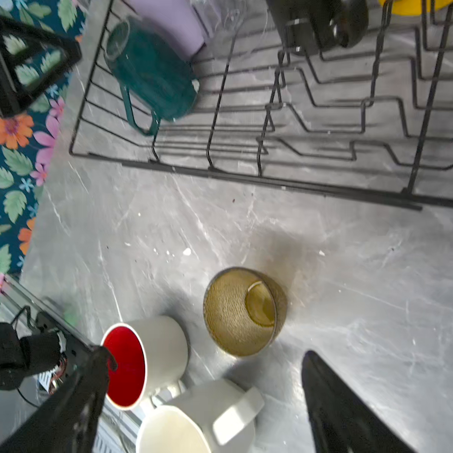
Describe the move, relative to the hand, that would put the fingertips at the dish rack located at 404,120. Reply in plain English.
The three-part move needed to put the fingertips on the dish rack located at 404,120 is 20.1 cm right, 5.6 cm up and 19.8 cm forward.
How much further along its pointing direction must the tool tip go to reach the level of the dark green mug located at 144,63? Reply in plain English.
The approach depth from the fingertips to the dark green mug located at 144,63 is about 28.8 cm.
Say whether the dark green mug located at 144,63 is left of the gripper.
yep
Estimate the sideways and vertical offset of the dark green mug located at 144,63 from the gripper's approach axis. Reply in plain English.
In the tool frame, pointing the fingers straight at the dark green mug located at 144,63 calls for a shift of 6.3 cm left and 10.6 cm up.
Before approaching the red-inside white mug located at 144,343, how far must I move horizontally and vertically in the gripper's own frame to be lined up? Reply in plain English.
The sideways and vertical offset from the gripper's axis to the red-inside white mug located at 144,343 is 5.9 cm left and 15.5 cm down.
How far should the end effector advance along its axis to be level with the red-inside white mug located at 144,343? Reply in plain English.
To be level with the red-inside white mug located at 144,343, the gripper must still advance 13.1 cm.
